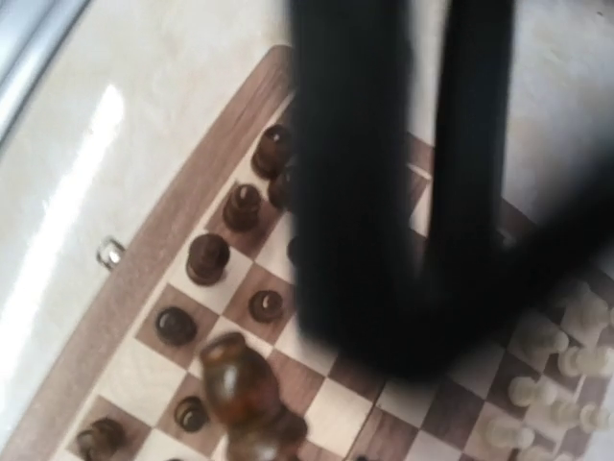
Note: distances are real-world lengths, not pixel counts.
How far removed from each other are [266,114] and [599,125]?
0.276 metres

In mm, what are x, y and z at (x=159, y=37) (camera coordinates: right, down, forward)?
(-86, -116, 278)

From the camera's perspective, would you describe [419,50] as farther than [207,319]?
Yes

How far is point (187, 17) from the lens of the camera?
28.5 cm

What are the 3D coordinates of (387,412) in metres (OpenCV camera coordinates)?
(0.043, 0.092, 0.238)

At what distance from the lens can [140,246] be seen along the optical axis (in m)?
0.229

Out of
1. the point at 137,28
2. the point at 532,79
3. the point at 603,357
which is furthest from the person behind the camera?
the point at 532,79

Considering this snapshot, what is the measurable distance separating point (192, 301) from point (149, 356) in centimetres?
3.3

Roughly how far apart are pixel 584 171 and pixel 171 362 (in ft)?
1.044

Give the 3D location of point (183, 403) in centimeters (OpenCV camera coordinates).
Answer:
(-5.4, 7.9, 21.4)

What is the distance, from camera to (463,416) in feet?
0.811

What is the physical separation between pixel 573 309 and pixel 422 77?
0.587ft

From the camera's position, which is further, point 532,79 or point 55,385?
point 532,79

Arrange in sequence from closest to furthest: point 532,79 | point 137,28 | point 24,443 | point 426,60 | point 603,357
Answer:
1. point 24,443
2. point 603,357
3. point 137,28
4. point 426,60
5. point 532,79

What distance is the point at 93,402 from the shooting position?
0.683ft

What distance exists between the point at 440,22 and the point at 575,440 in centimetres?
29.3

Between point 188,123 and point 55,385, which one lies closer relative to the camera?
point 55,385

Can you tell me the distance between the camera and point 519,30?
13.85 inches

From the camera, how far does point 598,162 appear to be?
34.6 cm

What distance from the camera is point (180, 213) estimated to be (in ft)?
0.775

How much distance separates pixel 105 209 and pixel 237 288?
0.085 m

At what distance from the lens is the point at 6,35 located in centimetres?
25.3

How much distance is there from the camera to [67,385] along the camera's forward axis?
207 mm
